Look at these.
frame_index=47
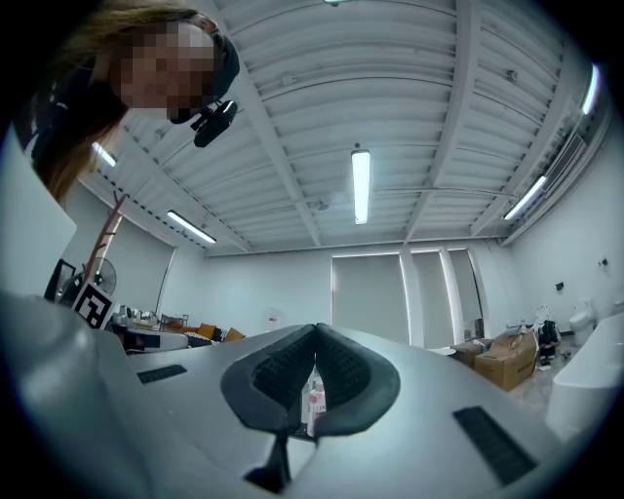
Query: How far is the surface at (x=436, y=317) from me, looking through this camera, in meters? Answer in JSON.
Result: {"estimate_m": 2.72}
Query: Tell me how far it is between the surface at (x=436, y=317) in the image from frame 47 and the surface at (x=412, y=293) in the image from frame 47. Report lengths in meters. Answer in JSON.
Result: {"estimate_m": 0.84}
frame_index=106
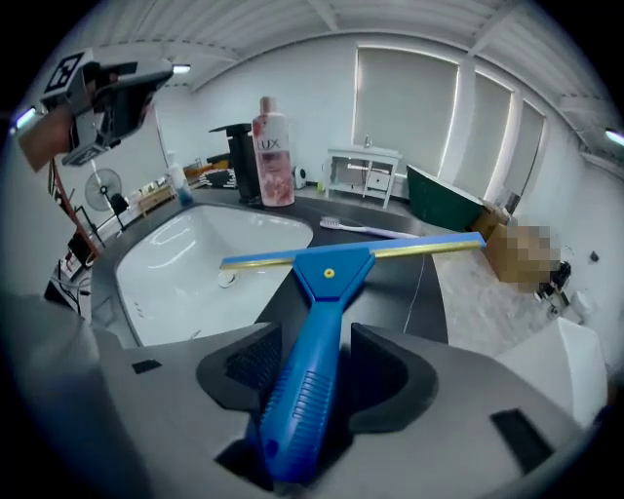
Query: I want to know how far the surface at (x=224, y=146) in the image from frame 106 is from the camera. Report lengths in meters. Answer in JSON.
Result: {"estimate_m": 3.50}
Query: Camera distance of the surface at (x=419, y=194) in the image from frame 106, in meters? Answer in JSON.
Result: {"estimate_m": 2.05}
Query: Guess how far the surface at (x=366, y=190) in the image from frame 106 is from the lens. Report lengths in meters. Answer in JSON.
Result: {"estimate_m": 2.40}
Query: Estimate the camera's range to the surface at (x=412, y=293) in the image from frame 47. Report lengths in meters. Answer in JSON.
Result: {"estimate_m": 3.07}
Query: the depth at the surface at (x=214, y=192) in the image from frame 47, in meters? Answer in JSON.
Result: {"estimate_m": 2.46}
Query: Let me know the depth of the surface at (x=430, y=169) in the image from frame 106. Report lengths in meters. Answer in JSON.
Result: {"estimate_m": 2.27}
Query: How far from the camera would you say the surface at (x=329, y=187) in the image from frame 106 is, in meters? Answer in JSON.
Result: {"estimate_m": 2.60}
